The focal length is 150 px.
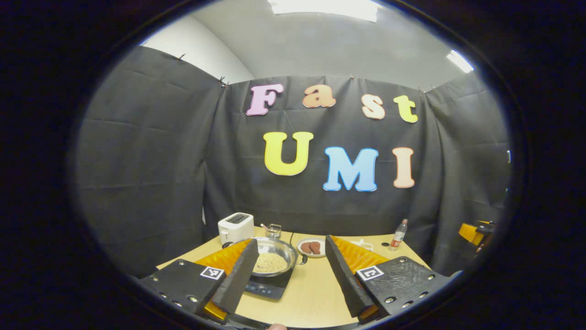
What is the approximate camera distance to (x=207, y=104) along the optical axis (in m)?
1.020

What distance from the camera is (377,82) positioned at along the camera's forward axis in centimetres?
90.7

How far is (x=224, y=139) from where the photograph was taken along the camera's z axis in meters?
1.001

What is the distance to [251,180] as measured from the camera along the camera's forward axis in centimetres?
97.5

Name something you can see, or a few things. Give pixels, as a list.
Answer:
- induction cooktop [265, 288]
- square black-and-white coded marker [211, 272]

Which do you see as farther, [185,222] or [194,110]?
[194,110]

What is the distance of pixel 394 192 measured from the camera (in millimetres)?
873

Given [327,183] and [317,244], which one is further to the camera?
[327,183]

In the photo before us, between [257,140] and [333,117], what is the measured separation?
0.562 m

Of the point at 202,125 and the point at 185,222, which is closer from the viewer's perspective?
the point at 185,222

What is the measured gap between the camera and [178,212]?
0.816 m

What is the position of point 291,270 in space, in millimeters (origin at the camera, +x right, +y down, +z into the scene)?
(-5, 503, 486)

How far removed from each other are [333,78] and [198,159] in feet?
4.327

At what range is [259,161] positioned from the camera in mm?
973

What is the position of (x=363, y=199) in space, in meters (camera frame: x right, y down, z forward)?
(0.483, 0.246, 0.903)

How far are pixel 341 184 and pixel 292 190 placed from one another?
0.329 metres

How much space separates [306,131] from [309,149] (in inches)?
5.53

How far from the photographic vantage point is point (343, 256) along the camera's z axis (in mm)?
96
